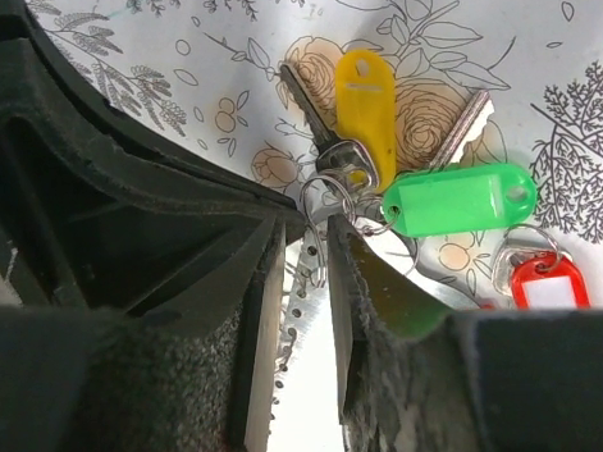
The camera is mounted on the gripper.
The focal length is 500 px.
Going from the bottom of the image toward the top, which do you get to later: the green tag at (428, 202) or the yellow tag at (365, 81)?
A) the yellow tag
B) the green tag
A)
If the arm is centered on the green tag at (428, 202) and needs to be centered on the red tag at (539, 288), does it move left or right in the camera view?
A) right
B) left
A)
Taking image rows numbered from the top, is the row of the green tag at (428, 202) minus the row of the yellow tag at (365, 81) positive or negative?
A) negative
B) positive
B)
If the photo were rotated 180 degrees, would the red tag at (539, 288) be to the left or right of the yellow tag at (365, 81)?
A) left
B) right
A)
